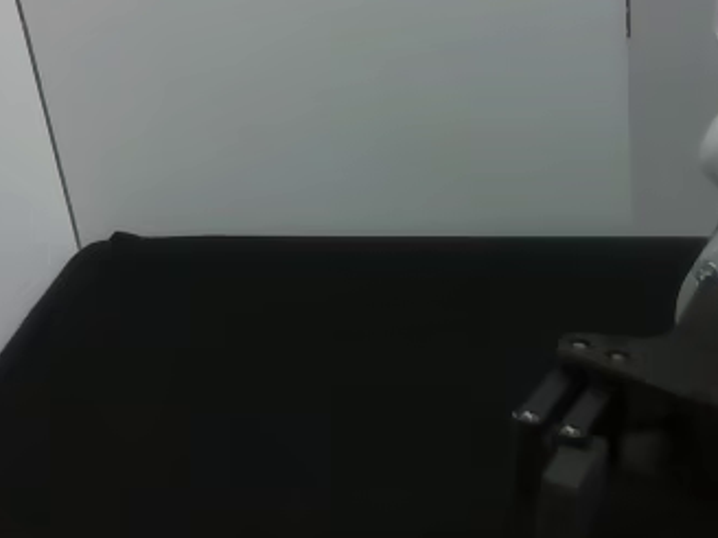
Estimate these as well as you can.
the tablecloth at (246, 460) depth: 28.2 inches
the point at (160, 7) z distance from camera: 33.1 inches
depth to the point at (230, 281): 34.4 inches
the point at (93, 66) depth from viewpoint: 34.1 inches
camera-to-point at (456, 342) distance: 31.0 inches
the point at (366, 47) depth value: 33.0 inches
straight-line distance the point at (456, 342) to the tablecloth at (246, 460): 5.9 inches
